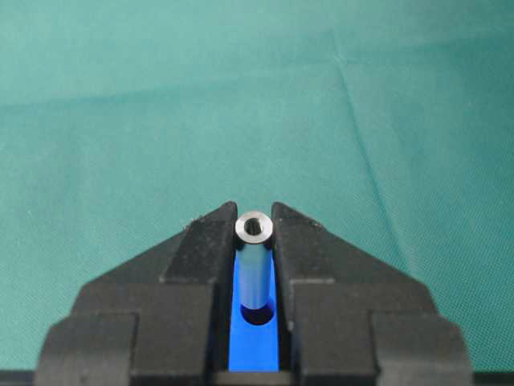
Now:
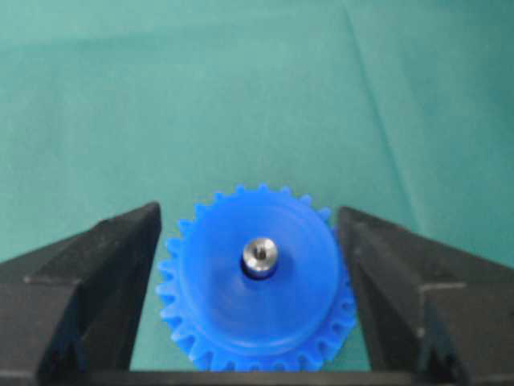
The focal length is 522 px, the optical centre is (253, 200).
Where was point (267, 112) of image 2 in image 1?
[267, 163]
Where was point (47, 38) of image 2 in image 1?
[66, 94]
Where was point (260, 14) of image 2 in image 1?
[261, 72]
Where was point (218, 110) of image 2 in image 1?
[222, 161]
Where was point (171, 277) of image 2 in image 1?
hidden
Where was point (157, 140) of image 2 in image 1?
[166, 188]
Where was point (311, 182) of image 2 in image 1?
hidden
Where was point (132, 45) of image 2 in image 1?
[144, 101]
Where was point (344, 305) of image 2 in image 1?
hidden
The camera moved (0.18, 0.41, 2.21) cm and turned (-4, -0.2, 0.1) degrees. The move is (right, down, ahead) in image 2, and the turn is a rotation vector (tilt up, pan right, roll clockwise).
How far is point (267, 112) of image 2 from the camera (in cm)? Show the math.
Match in image 1: (267, 163)
Lens distortion: small
Without the rotation = (267, 163) rotated by (4, 0.2, -0.1) degrees = (269, 126)
Disparity in y = 126 - 112 = 14 px
Pixels from centre = 126 - 200 = -74 px
Depth = (focal length * move down - pixels from centre * move ahead) / disparity = (522 * 0.41 - (-74) * 2.21) / 14 = (214.02 - (-163.54)) / 14 = 377.56 / 14 = 27.0 cm
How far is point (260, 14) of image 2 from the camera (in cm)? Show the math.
Match in image 1: (261, 72)
Lens distortion: small
Without the rotation = (261, 72) rotated by (4, 0.2, -0.1) degrees = (263, 33)
Disparity in y = 33 - 14 = 19 px
Pixels from centre = 33 - 200 = -167 px
Depth = (focal length * move down - pixels from centre * move ahead) / disparity = (522 * 0.41 - (-167) * 2.21) / 19 = (214.02 - (-369.07)) / 19 = 583.09 / 19 = 30.7 cm
